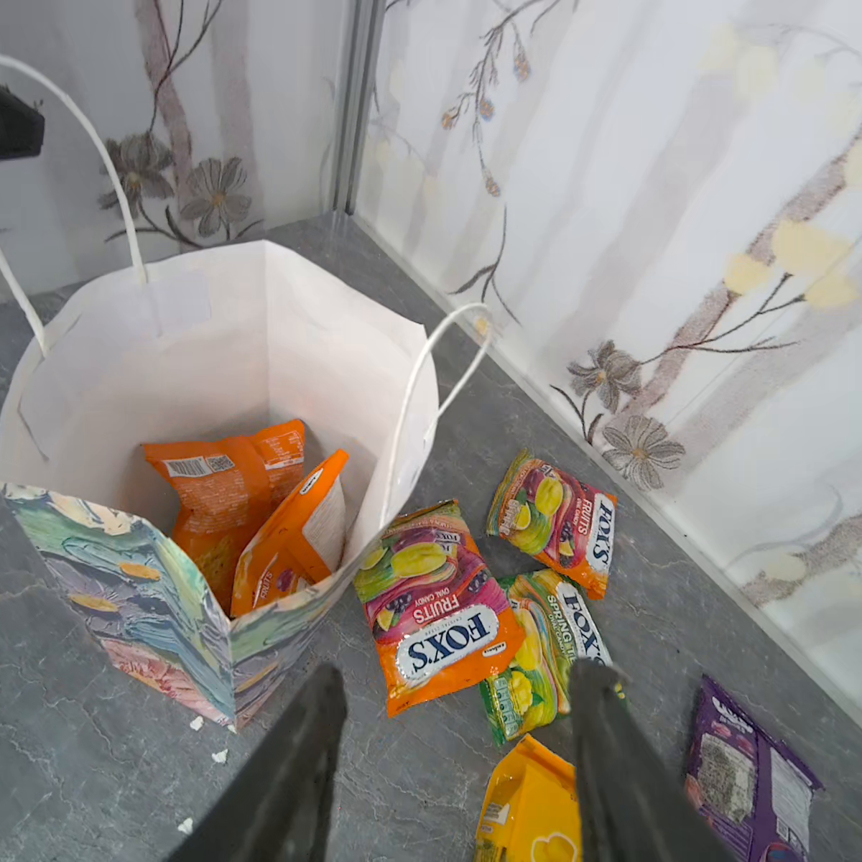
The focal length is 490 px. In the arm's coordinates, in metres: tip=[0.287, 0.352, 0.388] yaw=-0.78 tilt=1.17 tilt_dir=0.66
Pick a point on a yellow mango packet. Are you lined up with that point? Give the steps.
Yellow mango packet: at (528, 827)
Spot straight below the gripper: (305, 803)
Offset right in the image ≈ 0.155 m
Offset up in the image ≈ -0.013 m
Image right, in the arm's axes = (cos(yaw), sin(yaw)) = (cos(-0.78), sin(-0.78)) = (0.711, -0.703)
Image up, in the arm's axes = (-sin(yaw), cos(yaw)) = (0.703, 0.711)
Move = offset right × image right + offset up × image up = 0.155 × (0.711, -0.703) + (-0.013) × (0.703, 0.711) = (0.101, -0.118) m
Target = tip + move = (0.287, 0.352) + (0.101, -0.118) = (0.388, 0.234) m
Distance to move = √(0.101² + (-0.118)²) = 0.155 m
Lined up (within 0.02 m)? 0.155 ≥ 0.02, so no
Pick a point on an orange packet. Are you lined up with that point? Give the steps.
Orange packet: at (235, 477)
Spot straight below the gripper: (305, 803)
Offset right in the image ≈ -0.090 m
Offset up in the image ≈ 0.167 m
Image right, in the arm's axes = (cos(yaw), sin(yaw)) = (cos(-0.78), sin(-0.78)) = (0.711, -0.703)
Image up, in the arm's axes = (-sin(yaw), cos(yaw)) = (0.703, 0.711)
Move = offset right × image right + offset up × image up = -0.090 × (0.711, -0.703) + 0.167 × (0.703, 0.711) = (0.053, 0.182) m
Target = tip + move = (0.287, 0.352) + (0.053, 0.182) = (0.340, 0.534) m
Distance to move = √(0.053² + 0.182²) = 0.190 m
Lined up (within 0.02 m)? 0.190 ≥ 0.02, so no
